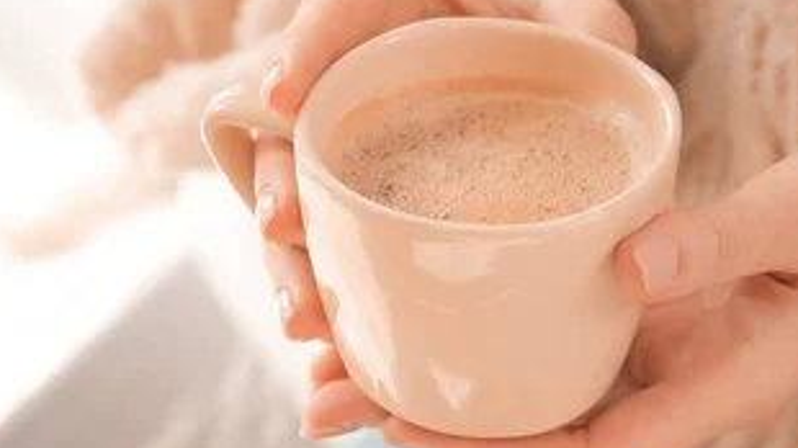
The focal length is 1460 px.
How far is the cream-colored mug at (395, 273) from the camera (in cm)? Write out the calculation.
Edges: (199, 132), (681, 132)
True size ≈ 14.7 cm
Size in the image = 681 − 199 = 482 px
Distance = focal length × true size / size in the image = 1460 × 14.7 / 482 = 44.5 cm
